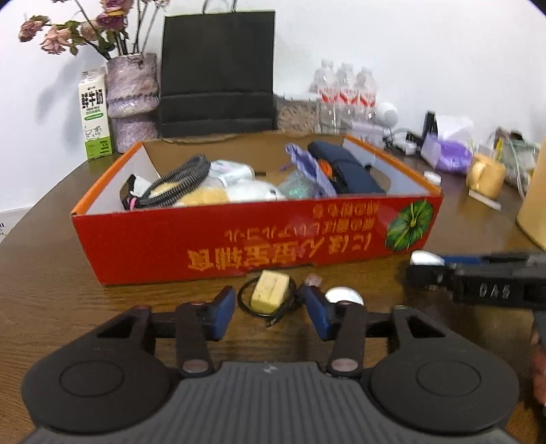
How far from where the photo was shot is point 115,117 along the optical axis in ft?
1.53

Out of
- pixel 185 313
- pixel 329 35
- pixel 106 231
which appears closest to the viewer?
pixel 185 313

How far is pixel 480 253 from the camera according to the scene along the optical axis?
245 mm

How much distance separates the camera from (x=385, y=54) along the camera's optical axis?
575mm

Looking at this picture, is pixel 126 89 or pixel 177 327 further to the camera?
pixel 126 89

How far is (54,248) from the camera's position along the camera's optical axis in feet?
0.73

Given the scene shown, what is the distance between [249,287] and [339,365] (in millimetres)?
143

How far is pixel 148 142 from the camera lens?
13.03 inches

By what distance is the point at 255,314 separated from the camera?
174 mm

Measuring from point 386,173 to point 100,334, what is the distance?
325mm

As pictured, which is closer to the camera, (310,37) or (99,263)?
(99,263)

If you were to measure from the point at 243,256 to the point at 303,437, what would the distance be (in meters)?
0.16

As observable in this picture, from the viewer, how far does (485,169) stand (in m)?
0.39

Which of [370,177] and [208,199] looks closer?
[208,199]

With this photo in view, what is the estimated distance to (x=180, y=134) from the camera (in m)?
0.53

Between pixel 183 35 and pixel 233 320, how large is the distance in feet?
1.86

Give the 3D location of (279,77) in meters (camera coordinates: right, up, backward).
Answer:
(0.022, 0.402, -0.592)

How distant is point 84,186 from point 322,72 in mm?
616

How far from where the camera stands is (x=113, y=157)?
510mm

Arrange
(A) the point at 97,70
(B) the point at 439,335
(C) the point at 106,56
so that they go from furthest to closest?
1. (A) the point at 97,70
2. (C) the point at 106,56
3. (B) the point at 439,335

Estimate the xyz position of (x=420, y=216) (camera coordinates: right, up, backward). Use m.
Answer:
(0.142, 0.012, -0.213)

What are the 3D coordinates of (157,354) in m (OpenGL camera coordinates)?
(-0.074, -0.083, -0.141)

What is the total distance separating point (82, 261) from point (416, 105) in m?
0.93
